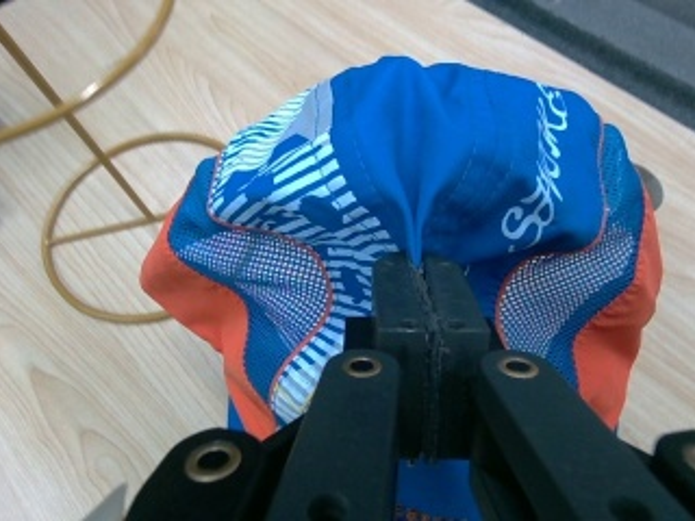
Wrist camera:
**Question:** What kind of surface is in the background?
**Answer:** A light wood-grain surface

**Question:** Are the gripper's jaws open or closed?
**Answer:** The jaws are closed, pinching the fabric between them.

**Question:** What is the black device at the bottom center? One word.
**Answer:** Gripper

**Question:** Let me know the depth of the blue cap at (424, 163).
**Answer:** 128 mm

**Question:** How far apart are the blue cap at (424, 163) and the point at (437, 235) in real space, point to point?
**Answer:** 20 mm

